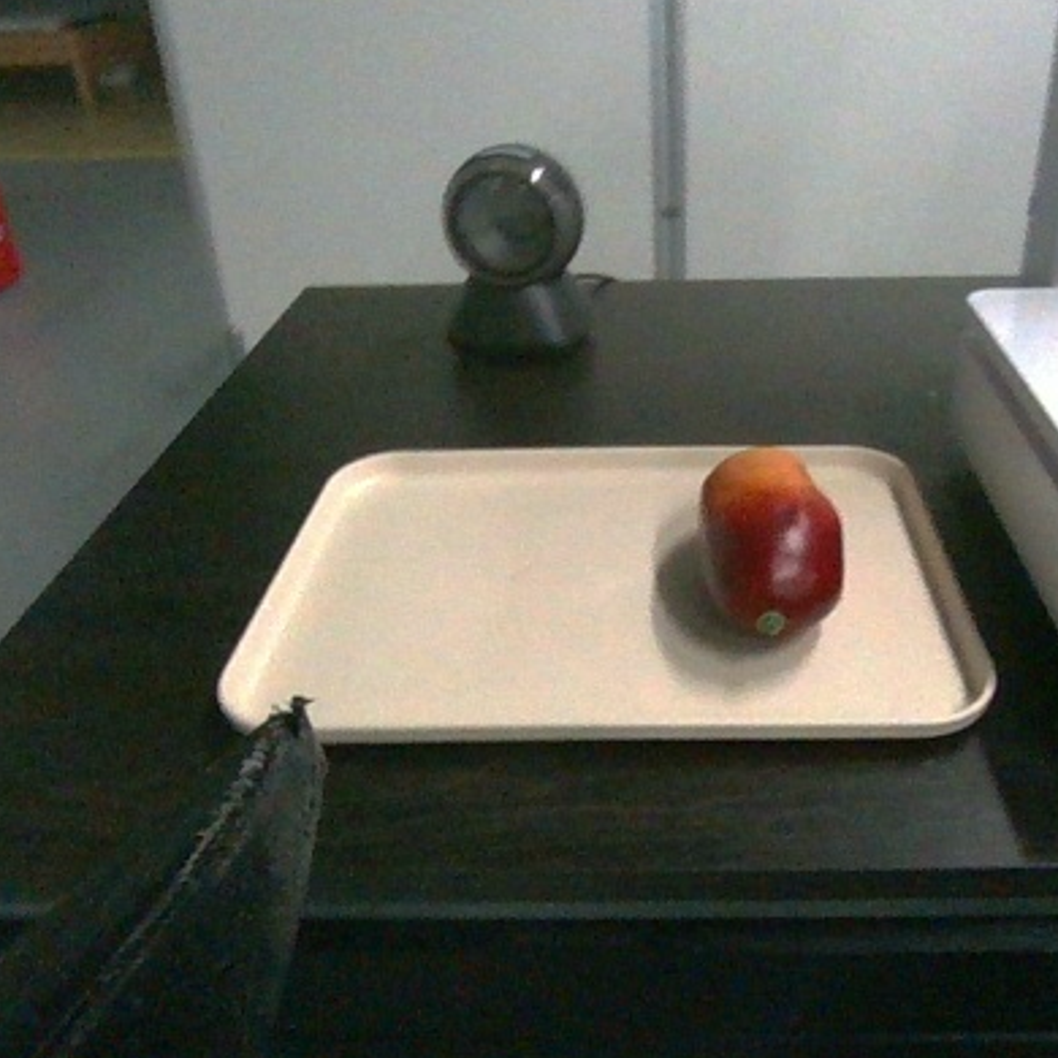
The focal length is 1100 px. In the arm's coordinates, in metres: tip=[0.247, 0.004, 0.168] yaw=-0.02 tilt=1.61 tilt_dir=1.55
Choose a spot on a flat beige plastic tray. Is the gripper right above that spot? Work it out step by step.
Flat beige plastic tray: pixel (476, 625)
Going straight down, the gripper lands: below the image
Error right in the image ≈ -0.090 m
Error up in the image ≈ 0.316 m
Image right, in the arm's axes = (cos(yaw), sin(yaw)) = (cos(-0.02), sin(-0.02)) = (1.000, -0.020)
Image up, in the arm's axes = (-sin(yaw), cos(yaw)) = (0.020, 1.000)
Move = error right × image right + error up × image up = -0.090 × (1.000, -0.020) + 0.316 × (0.020, 1.000) = (-0.084, 0.318) m
Target = tip + move = (0.247, 0.004) + (-0.084, 0.318) = (0.163, 0.322) m
Distance to move = √((-0.084)² + 0.318²) = 0.329 m
Lined up (within 0.02 m)? 0.329 ≥ 0.02, so no
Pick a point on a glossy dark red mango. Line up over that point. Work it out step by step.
Glossy dark red mango: pixel (771, 549)
Going straight down, the gripper lands: below the image
Error right in the image ≈ 0.034 m
Error up in the image ≈ 0.295 m
Image right, in the arm's axes = (cos(yaw), sin(yaw)) = (cos(-0.02), sin(-0.02)) = (1.000, -0.020)
Image up, in the arm's axes = (-sin(yaw), cos(yaw)) = (0.020, 1.000)
Move = error right × image right + error up × image up = 0.034 × (1.000, -0.020) + 0.295 × (0.020, 1.000) = (0.040, 0.294) m
Target = tip + move = (0.247, 0.004) + (0.040, 0.294) = (0.287, 0.298) m
Distance to move = √(0.040² + 0.294²) = 0.297 m
Lined up before the move (within 0.02 m)? 0.297 ≥ 0.02, so no
